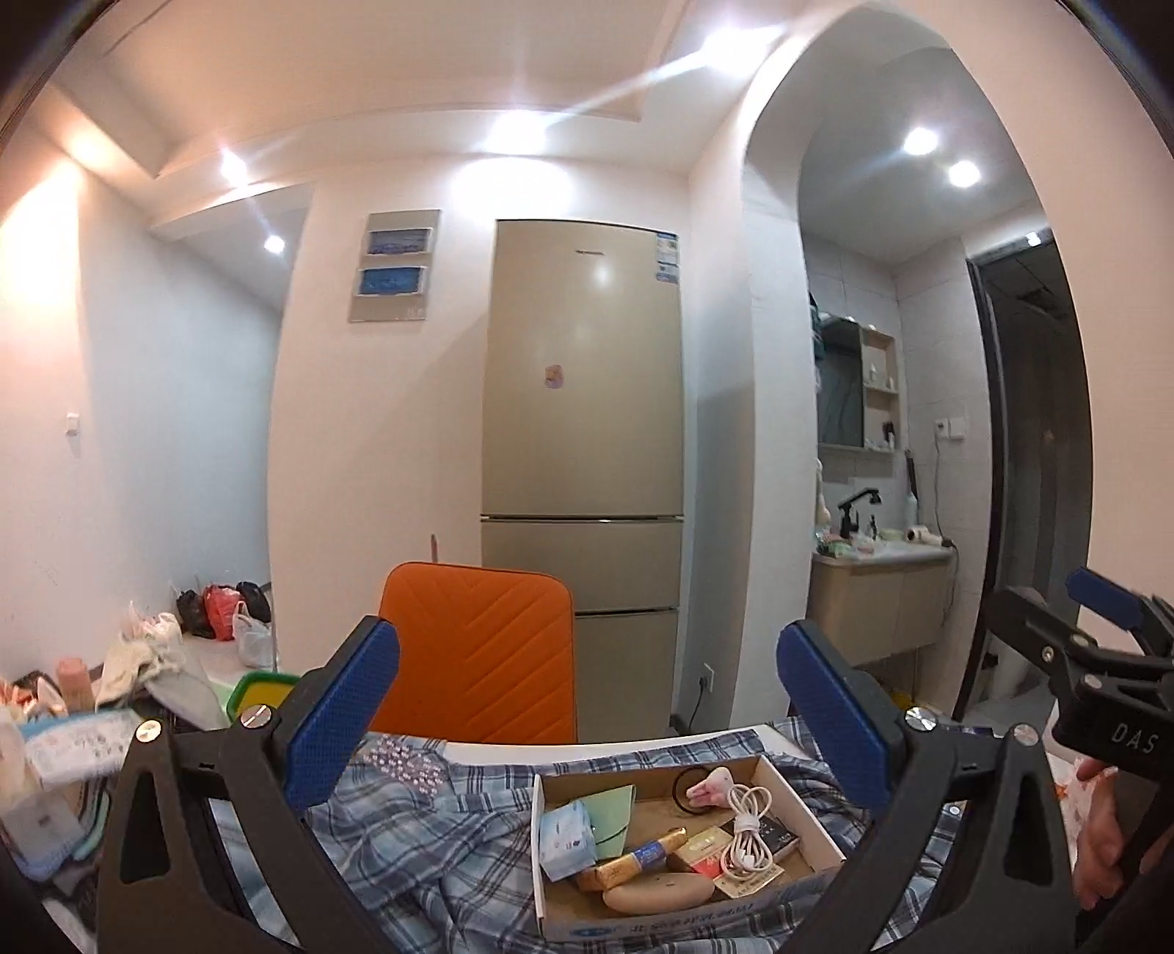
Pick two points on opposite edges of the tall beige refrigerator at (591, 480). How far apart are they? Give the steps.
True span ≈ 50.2 cm
Endpoints: (483, 479), (682, 482)
Span in pixels = √((682 - 483)² + (482 - 479)²) = 199 px
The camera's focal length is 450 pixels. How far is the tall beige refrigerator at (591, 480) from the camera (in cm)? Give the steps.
Distance from the camera = focal length · true span / span in pixels = 450 · 50.2 / 199 = 113.5 cm
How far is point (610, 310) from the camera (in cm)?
111.0
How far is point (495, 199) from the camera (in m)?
1.541
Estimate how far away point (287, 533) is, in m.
1.460
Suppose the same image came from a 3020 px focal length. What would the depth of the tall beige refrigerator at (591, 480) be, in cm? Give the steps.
Distance from the camera = focal length · true span / span in pixels = 3020 · 50.2 / 199 = 761.8 cm
